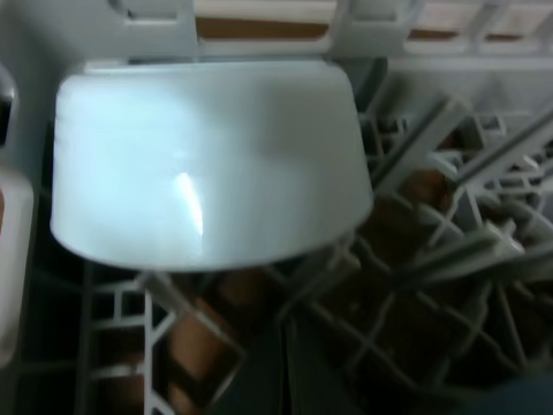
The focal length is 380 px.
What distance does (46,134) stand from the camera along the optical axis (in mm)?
144

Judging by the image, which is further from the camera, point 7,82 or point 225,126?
point 7,82

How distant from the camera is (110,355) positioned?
16.5 centimetres

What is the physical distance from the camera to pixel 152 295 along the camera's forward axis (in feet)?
0.556

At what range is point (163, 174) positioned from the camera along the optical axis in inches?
3.82

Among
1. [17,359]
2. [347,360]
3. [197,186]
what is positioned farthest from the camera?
[347,360]

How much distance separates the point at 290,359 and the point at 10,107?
126 millimetres

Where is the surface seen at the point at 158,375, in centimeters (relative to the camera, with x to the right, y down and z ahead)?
(-5.1, 7.3, 16.3)

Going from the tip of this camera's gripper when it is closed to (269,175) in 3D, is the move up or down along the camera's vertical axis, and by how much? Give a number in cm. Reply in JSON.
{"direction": "up", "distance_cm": 4.3}

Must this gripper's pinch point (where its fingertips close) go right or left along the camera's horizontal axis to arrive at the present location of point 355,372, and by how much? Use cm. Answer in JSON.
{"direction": "right", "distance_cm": 3.6}

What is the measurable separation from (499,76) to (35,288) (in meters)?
0.230

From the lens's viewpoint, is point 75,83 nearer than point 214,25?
Yes

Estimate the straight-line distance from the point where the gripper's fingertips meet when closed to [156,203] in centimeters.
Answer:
4.7

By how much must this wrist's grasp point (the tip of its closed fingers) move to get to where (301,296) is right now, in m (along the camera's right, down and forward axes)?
(0.012, 0.006, 0.076)

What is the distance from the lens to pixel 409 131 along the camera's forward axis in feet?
0.520

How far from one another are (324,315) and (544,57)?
0.167 metres

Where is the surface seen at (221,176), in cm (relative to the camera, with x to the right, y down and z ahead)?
(-1.4, -0.8, 9.6)

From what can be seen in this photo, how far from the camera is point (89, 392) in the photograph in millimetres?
156

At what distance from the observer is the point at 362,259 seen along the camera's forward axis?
18.9 centimetres

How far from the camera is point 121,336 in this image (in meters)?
0.167

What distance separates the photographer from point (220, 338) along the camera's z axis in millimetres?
175

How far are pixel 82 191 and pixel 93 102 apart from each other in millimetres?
25

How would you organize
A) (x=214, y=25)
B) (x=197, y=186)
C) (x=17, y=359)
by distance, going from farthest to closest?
(x=214, y=25) → (x=17, y=359) → (x=197, y=186)

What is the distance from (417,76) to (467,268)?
10.2 cm

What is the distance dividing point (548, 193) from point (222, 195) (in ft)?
0.644

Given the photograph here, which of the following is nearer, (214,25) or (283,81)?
(283,81)

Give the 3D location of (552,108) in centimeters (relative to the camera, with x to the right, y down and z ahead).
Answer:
(11.2, -4.0, 15.0)
